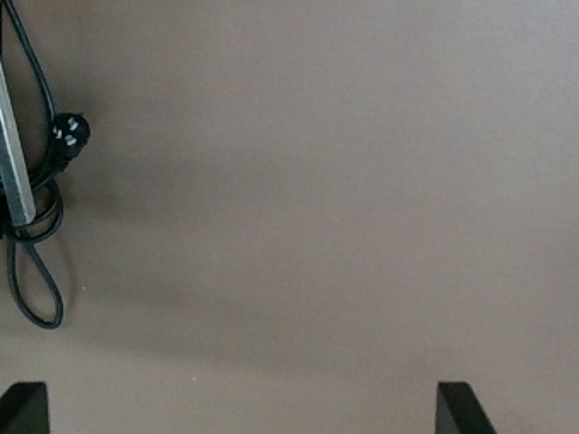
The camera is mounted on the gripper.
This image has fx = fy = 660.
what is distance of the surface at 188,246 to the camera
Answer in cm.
That's 64.6 centimetres.

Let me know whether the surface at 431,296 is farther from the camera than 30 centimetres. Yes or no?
yes

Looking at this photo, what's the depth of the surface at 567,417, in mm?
661 millimetres.

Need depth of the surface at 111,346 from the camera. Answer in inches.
Maybe 27.0 inches.

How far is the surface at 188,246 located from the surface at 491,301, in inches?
Just about 11.5 inches.

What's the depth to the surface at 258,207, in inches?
About 24.7 inches.

